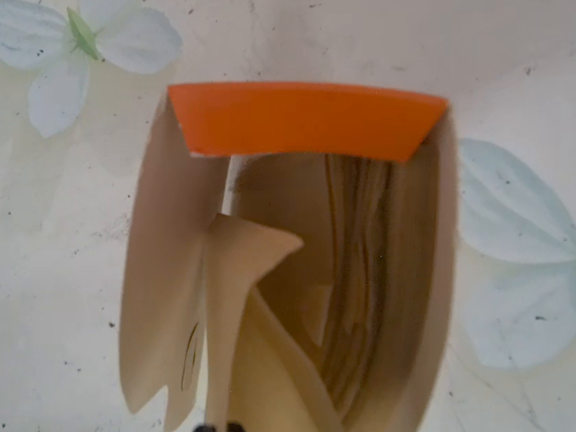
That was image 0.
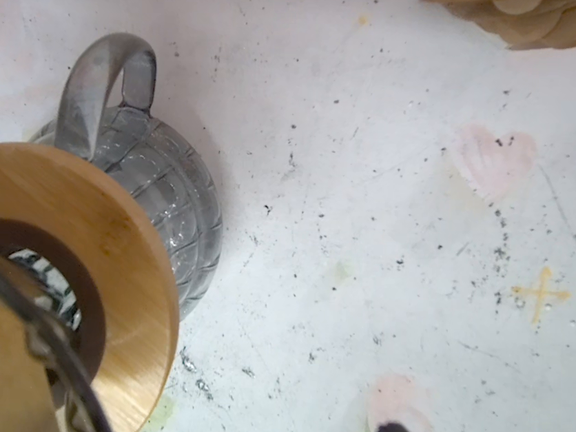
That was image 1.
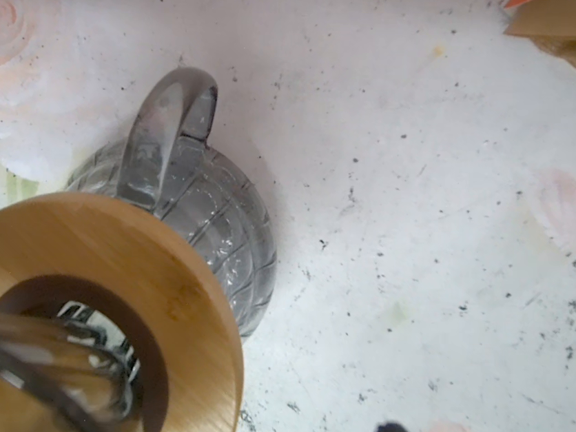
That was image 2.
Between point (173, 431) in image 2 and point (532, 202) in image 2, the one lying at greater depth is point (532, 202) in image 2.
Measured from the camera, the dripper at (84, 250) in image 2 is 121 millimeters away.
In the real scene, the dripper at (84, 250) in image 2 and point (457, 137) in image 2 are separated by 168 millimeters, point to point.
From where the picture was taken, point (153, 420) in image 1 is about 262 millimeters away.
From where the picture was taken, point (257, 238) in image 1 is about 241 millimeters away.
